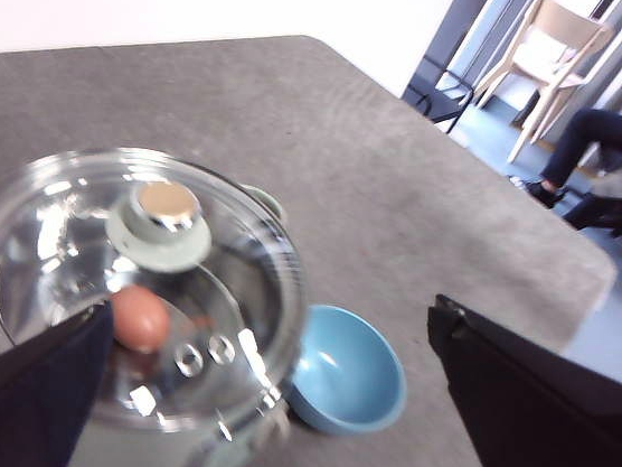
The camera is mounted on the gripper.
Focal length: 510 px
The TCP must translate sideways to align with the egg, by 10.4 centimetres to the left.
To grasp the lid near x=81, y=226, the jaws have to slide left.
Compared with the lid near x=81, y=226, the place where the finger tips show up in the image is lower.
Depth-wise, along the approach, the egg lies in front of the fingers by 23.4 centimetres.
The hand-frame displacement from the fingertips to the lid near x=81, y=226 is 15.3 centimetres to the left, 8.3 centimetres down and 26.2 centimetres forward.
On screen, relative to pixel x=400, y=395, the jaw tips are higher.
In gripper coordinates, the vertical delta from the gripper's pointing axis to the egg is 14.8 centimetres down.
